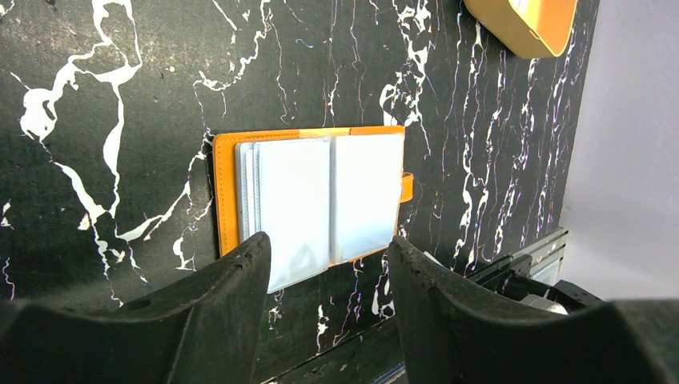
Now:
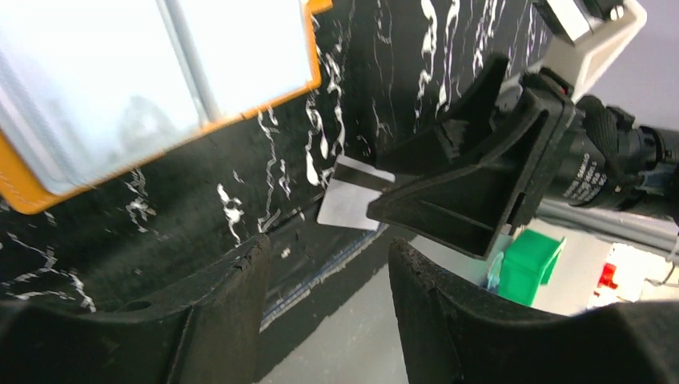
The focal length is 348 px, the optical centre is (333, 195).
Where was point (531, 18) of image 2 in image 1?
[540, 205]
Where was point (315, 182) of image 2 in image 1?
[376, 312]
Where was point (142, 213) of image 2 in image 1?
[275, 316]
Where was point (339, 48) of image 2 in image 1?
[408, 221]
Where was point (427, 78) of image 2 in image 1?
[462, 244]
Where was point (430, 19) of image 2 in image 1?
[467, 204]
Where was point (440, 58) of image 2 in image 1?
[472, 230]
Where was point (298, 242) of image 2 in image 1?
[353, 360]
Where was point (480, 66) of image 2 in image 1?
[501, 237]
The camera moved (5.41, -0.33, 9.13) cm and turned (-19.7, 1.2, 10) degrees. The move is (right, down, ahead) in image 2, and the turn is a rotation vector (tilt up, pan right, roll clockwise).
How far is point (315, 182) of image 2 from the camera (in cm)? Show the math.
Same point in image 1: (376, 312)
Lens distortion: small
Without the rotation = (376, 312) rotated by (19.7, -1.2, -10) degrees = (375, 181)
Shift in x = 375 - 315 = 60 px
Pixels from centre = 375 - 333 = 42 px
Depth = (focal length * move right - pixels from centre * move ahead) / shift = (348 * 5.41 - 42 * 9.13) / 60 = (1882.68 - 383.46) / 60 = 1499.22 / 60 = 25.0 cm
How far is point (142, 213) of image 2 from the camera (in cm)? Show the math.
Same point in image 1: (275, 316)
Lens distortion: small
Without the rotation = (275, 316) rotated by (19.7, -1.2, -10) degrees = (282, 201)
Shift in x = 282 - 142 = 140 px
Pixels from centre = 282 - 333 = -51 px
Depth = (focal length * move right - pixels from centre * move ahead) / shift = (348 * 5.41 - (-51) * 9.13) / 140 = (1882.68 - (-465.63)) / 140 = 2348.31 / 140 = 16.8 cm
